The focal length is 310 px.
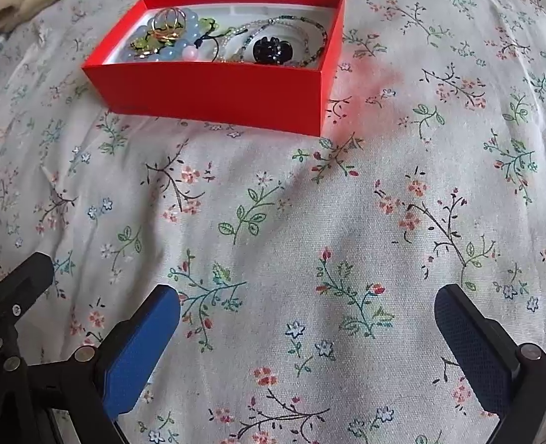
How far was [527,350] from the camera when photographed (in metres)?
0.056

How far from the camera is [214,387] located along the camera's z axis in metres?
0.143

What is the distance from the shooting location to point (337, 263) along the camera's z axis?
0.159 meters

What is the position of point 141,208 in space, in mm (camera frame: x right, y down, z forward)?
(-87, -7, 188)

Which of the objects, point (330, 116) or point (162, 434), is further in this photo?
point (330, 116)

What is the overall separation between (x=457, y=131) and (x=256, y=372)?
19.0cm

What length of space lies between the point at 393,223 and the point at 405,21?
191 mm

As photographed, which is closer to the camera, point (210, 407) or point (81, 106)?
point (210, 407)

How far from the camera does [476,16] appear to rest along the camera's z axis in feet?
0.662

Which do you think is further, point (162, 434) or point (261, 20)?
point (261, 20)

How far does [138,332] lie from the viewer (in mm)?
82

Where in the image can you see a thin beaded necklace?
(298, 25)

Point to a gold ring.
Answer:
[167, 20]

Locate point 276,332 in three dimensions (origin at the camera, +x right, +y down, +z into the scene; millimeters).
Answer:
(1, 57, 152)

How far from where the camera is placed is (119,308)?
166 mm

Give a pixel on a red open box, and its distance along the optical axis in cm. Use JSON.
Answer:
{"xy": [218, 94], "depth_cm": 17.4}

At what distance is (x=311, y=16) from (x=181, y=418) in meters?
0.264

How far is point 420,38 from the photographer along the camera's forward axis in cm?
20.3

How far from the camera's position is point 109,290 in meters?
0.172

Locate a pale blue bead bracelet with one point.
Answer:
[189, 35]

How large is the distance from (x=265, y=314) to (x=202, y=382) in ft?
0.170
